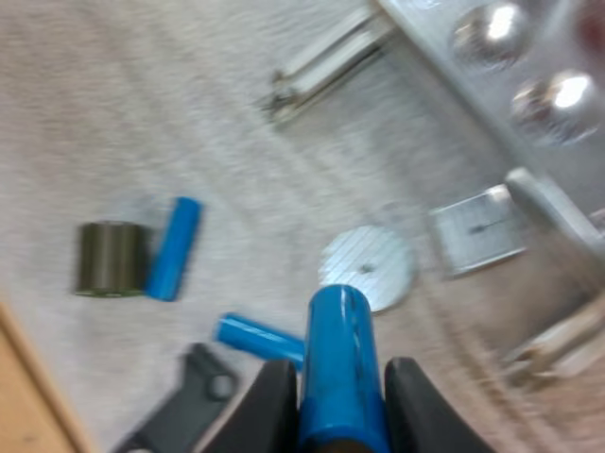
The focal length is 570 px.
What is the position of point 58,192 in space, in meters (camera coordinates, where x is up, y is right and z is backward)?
(0.029, -0.167, -0.386)

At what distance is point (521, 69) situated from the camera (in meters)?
0.30

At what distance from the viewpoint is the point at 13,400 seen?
0.36 m

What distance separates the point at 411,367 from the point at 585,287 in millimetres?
271

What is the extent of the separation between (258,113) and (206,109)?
3.6 centimetres

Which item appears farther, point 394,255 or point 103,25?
point 103,25

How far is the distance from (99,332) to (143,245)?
6.2 centimetres

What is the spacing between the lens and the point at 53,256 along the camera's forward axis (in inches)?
14.77

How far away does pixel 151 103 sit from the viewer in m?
0.39

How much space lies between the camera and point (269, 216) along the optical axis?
36.3cm

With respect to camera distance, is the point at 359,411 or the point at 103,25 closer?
the point at 359,411

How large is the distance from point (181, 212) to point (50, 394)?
0.14 meters

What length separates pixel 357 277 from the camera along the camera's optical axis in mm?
319

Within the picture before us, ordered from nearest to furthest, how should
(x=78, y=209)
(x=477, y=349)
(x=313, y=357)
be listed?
(x=313, y=357), (x=477, y=349), (x=78, y=209)

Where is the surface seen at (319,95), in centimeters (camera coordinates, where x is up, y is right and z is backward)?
(9.1, 0.7, -37.3)

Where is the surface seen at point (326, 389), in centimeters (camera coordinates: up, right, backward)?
(-2.7, 0.3, -10.1)

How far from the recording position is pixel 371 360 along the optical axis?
0.11 m

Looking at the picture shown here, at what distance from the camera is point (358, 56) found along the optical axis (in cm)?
35.8

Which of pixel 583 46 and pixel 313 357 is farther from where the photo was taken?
pixel 583 46

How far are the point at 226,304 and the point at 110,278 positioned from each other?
0.07 meters

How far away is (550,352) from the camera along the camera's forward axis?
305 millimetres

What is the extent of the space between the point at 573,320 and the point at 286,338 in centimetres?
15.6

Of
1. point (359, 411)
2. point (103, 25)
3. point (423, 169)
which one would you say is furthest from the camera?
point (103, 25)
